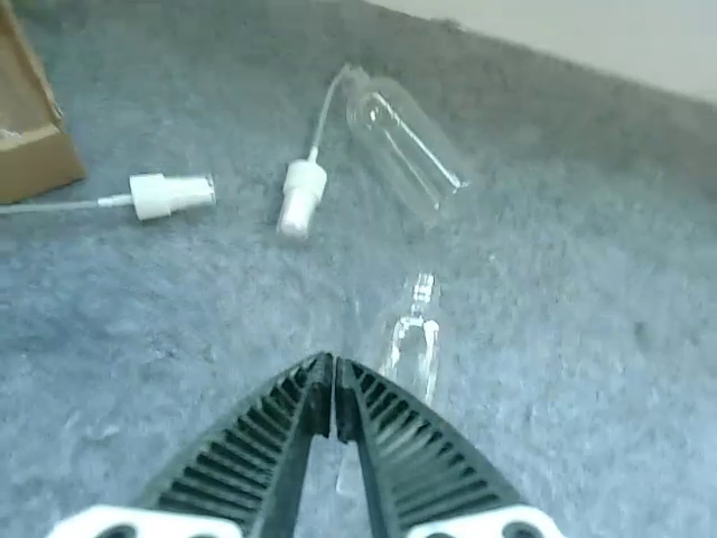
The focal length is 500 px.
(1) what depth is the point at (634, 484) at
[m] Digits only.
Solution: 0.26
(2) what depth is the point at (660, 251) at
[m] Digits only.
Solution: 0.32
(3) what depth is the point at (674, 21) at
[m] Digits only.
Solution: 0.35
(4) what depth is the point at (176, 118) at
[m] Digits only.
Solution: 0.31
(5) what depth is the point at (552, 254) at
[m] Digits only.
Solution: 0.31
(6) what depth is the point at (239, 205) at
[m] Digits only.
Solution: 0.29
